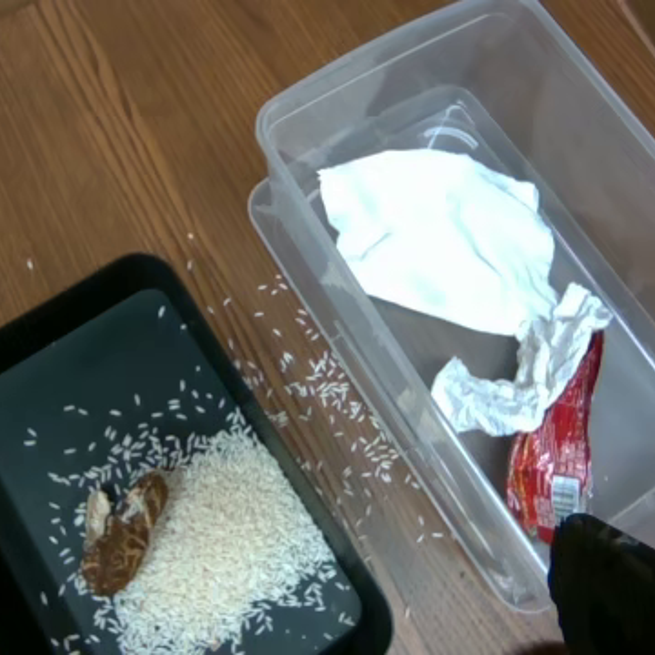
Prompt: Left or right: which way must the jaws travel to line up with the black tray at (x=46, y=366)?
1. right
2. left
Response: 2

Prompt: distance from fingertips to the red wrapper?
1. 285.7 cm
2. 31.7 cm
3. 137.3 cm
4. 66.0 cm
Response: 2

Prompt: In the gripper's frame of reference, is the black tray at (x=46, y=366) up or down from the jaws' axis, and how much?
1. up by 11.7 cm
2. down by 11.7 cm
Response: 2

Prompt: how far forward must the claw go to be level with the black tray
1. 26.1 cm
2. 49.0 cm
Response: 1

